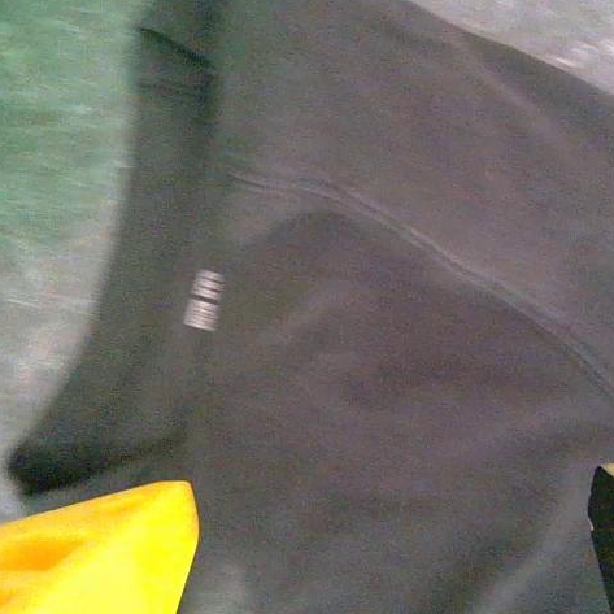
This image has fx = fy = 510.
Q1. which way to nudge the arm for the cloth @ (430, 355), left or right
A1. Right, that's it.

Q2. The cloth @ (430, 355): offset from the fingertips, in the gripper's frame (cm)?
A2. The TCP reaches the cloth @ (430, 355) after a tool-frame translation of 1.5 cm right, 3.2 cm down and 10.0 cm forward.

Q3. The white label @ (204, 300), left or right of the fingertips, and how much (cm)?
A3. Roughly 6.9 cm left for the white label @ (204, 300).

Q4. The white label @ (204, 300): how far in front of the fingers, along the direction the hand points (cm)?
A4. Close to 9.9 cm.

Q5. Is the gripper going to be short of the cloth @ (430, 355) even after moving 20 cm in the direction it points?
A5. Nope

